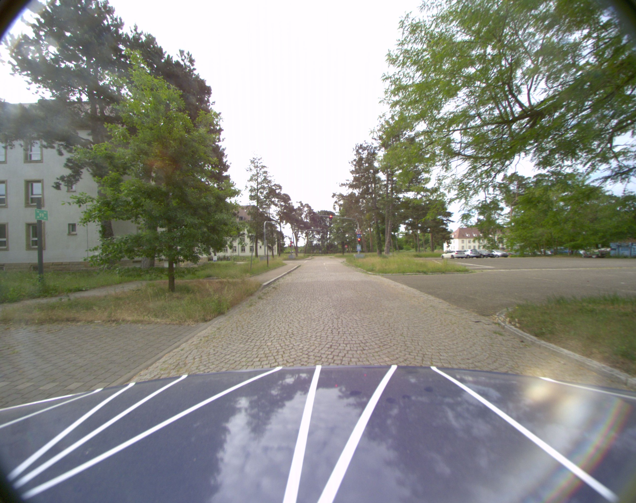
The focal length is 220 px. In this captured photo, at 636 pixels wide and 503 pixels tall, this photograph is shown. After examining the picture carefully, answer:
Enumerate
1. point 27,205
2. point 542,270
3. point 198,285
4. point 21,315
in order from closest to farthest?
1. point 21,315
2. point 198,285
3. point 542,270
4. point 27,205

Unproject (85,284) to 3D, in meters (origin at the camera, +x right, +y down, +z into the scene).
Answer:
(-10.55, 1.38, 10.09)

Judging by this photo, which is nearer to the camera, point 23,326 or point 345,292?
point 23,326

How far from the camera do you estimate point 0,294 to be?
23.8ft

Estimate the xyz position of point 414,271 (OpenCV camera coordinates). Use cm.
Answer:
(654, 119, 1531)

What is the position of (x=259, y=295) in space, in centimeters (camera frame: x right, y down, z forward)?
(-249, 170, 928)

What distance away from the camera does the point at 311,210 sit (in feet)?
251

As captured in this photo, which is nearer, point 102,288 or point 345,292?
point 345,292

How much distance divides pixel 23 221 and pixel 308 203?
2565 inches

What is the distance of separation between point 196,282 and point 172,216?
5.94 metres

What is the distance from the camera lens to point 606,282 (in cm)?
1052

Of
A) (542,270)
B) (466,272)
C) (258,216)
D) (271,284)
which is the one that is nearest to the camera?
(271,284)

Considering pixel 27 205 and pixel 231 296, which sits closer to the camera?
pixel 231 296

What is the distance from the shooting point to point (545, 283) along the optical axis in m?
10.5

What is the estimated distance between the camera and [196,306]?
20.0ft

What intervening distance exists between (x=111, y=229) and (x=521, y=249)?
50.5m

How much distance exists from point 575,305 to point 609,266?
19.2 metres

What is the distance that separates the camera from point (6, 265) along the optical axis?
1795cm

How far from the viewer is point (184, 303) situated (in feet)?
23.3

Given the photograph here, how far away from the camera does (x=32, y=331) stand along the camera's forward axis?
199 inches

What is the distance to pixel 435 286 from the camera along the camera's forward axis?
10.3m

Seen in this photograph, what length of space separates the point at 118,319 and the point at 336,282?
8.68m

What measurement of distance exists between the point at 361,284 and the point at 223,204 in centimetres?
726
